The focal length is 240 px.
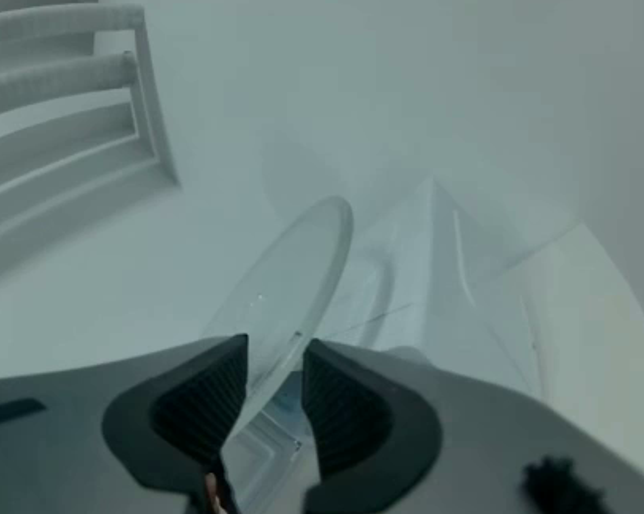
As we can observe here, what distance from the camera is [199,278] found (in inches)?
27.94

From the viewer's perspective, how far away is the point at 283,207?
0.612m

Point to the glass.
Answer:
[289,291]

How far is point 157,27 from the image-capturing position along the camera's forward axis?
429 mm

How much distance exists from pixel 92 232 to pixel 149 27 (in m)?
0.722

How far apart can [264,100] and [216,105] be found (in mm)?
170

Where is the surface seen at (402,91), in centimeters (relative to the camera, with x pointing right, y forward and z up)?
(14.9, 35.3, 27.8)

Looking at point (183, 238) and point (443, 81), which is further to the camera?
point (183, 238)

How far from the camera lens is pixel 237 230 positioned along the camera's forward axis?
2.491 feet

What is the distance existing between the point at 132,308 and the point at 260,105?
65.5 cm

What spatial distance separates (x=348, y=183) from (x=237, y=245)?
0.481 metres

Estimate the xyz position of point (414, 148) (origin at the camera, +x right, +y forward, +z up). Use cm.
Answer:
(17.3, 40.0, 18.9)

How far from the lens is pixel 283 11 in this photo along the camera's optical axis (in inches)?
12.94

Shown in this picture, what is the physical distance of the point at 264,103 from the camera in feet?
1.537

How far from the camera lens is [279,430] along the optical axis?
423mm

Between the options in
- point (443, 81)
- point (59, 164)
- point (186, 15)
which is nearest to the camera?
point (443, 81)

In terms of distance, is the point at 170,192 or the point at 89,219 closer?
the point at 89,219

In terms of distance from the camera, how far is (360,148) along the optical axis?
0.443 meters
